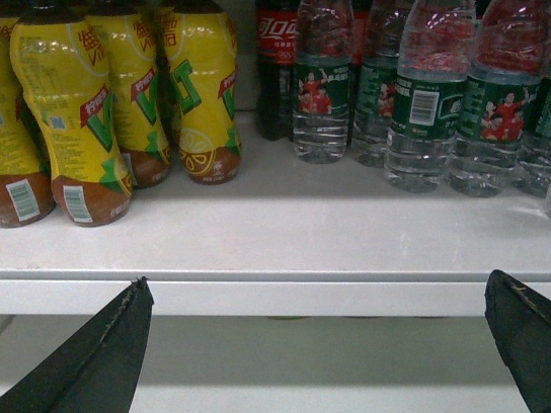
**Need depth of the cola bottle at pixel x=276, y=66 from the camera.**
About 48.2 cm

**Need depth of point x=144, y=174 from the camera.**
About 41.8 cm

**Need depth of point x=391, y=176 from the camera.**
About 42.9 cm

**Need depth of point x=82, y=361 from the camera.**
About 7.1 cm

